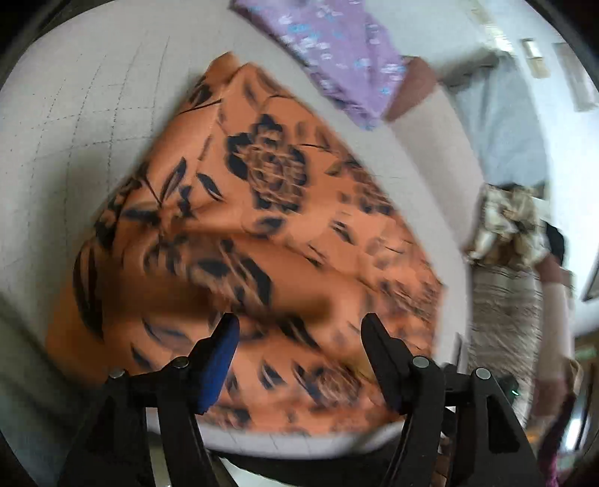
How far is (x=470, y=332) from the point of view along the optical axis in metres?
0.633

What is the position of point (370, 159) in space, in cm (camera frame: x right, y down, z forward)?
(12.6, -17.0, 37.3)

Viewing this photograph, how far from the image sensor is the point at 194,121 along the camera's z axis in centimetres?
12.2

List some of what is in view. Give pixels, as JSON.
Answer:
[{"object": "pale counter", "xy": [75, 150]}, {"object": "purple flowered cloth", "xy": [330, 49]}, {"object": "orange garment", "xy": [262, 225]}]

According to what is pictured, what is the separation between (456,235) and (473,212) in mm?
114

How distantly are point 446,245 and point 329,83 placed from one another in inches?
21.97

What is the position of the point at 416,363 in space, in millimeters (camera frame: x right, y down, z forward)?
(41, 38, 67)

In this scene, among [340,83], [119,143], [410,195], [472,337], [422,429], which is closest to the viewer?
[422,429]

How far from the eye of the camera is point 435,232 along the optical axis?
0.542 m

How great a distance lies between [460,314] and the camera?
0.612 metres

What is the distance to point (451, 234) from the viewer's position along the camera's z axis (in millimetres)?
696

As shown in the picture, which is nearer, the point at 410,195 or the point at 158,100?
the point at 158,100

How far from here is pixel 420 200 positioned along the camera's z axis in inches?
20.29

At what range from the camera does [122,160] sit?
0.126 metres

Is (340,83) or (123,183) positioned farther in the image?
(340,83)

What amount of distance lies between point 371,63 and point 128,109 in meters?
0.476

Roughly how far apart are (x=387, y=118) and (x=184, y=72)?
51.8 centimetres

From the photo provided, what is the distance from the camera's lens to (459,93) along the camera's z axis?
0.452 meters
